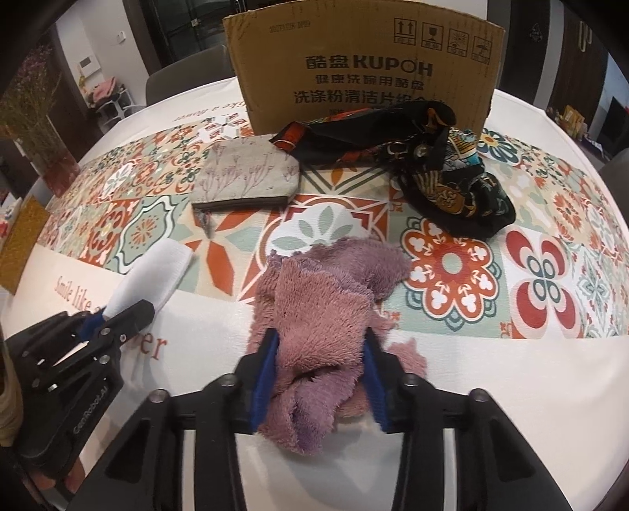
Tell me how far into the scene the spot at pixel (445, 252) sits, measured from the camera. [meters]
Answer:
0.148 m.
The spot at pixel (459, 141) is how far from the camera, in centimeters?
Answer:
It's about 10.5 cm away.
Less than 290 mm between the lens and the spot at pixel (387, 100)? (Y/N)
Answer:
Y
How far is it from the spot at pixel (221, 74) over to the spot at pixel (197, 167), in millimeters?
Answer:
It's about 534 mm.
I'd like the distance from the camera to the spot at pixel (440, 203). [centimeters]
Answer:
Approximately 14.2 cm.
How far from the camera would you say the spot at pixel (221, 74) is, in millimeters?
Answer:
487 mm from the camera.
